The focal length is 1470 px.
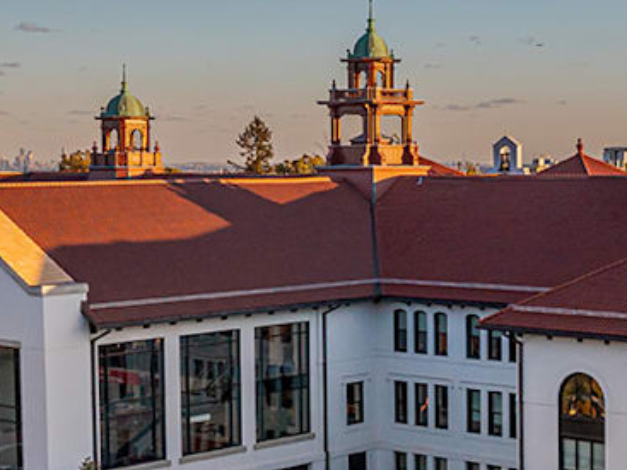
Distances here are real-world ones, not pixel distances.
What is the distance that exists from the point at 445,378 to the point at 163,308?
10.3 meters

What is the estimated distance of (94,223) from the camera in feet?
158

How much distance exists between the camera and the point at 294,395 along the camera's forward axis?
48.4 m

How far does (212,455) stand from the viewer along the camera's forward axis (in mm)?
45941

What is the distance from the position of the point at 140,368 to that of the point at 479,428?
1136 centimetres

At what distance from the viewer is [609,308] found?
122 feet

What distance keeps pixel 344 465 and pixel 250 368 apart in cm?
536

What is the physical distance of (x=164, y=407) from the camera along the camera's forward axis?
147 feet

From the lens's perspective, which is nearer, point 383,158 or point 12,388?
point 12,388

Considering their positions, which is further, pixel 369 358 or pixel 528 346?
pixel 369 358

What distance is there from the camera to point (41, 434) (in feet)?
141

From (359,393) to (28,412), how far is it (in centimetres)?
1217

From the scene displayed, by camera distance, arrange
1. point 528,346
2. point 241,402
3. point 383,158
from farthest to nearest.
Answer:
point 383,158 > point 241,402 > point 528,346

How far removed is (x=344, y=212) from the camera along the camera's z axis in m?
55.5

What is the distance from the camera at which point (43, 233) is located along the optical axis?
153ft

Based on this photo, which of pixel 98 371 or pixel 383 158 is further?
pixel 383 158

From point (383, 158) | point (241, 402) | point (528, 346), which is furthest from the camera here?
point (383, 158)

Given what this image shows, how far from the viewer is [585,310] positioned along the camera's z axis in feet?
123

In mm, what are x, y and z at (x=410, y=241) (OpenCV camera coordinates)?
(3525, 245, 53085)

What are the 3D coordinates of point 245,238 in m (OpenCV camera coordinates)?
(-2.30, 0.13, 50.93)

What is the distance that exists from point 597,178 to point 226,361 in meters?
15.0

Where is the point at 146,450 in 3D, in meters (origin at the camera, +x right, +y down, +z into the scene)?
(-4.96, 6.44, 44.56)

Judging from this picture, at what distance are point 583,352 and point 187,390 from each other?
44.7 feet
